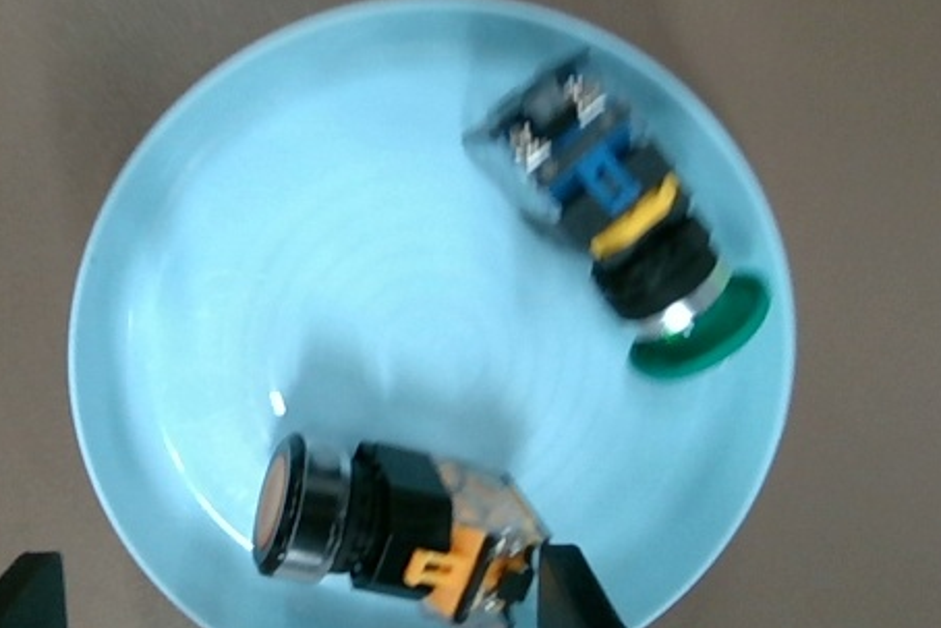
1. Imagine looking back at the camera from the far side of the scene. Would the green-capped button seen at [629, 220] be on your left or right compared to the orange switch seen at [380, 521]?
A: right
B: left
B: left
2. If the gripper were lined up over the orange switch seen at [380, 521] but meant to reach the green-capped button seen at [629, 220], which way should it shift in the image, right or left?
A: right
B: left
A: right
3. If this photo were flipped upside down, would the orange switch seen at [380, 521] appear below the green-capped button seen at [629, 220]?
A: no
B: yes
A: no
